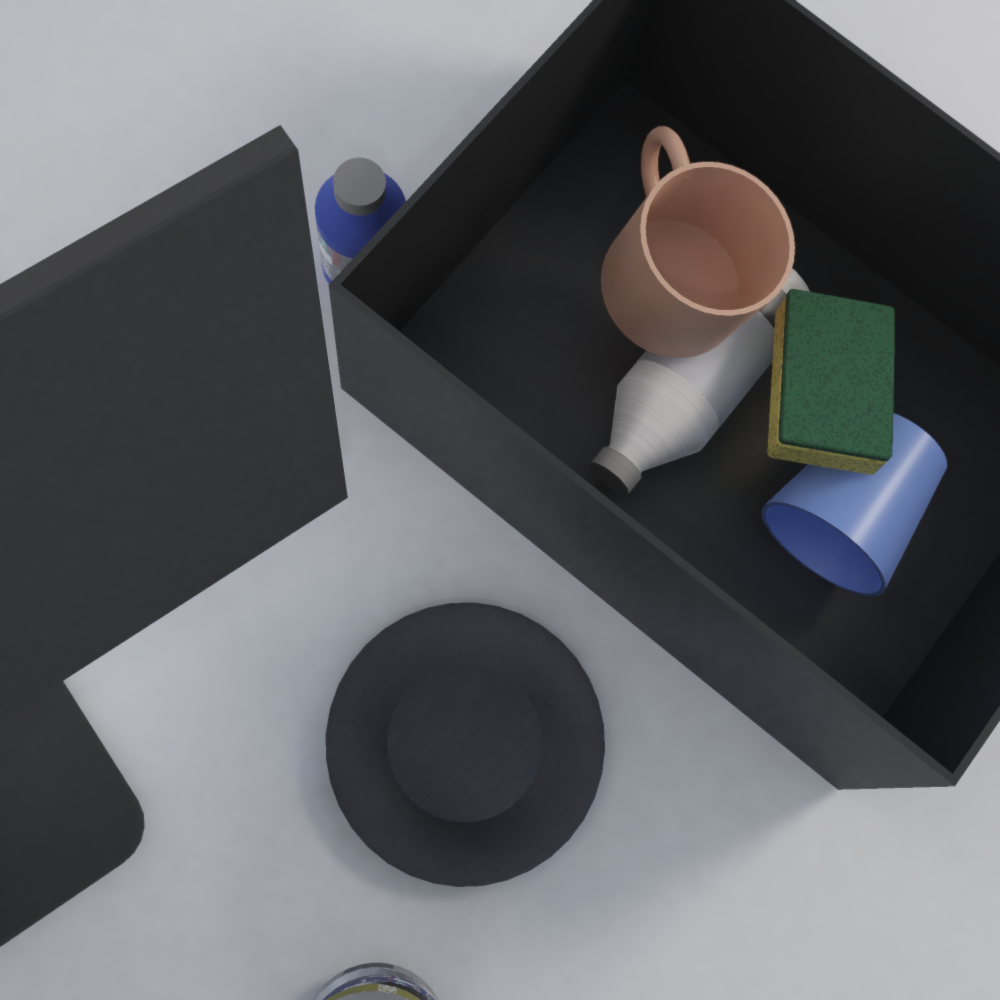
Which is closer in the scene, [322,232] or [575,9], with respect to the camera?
[322,232]

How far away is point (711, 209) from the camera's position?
0.763 m

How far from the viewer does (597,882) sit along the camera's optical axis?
76.8 cm

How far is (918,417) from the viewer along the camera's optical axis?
850mm

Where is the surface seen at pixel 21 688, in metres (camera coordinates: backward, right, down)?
(-0.599, -0.223, 0.088)

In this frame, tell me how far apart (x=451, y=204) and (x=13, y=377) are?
17.44 inches

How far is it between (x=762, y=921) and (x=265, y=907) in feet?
0.969

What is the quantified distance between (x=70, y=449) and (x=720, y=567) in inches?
20.06

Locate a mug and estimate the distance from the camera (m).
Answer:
(696, 252), 0.783 m

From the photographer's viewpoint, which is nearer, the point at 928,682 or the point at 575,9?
the point at 928,682

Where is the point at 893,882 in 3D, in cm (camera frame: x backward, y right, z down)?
(-78.3, 23.9, 23.3)

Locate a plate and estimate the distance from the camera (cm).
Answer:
[465,744], 77.7 cm

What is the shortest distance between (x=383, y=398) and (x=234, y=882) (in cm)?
29.8

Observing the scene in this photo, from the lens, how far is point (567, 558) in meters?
0.783

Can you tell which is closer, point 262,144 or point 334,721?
point 262,144

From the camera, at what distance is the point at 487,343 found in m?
0.837

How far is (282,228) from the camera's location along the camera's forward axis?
1.131 ft

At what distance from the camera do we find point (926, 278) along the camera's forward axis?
0.840 meters

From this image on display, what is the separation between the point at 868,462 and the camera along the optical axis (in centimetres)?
73.7
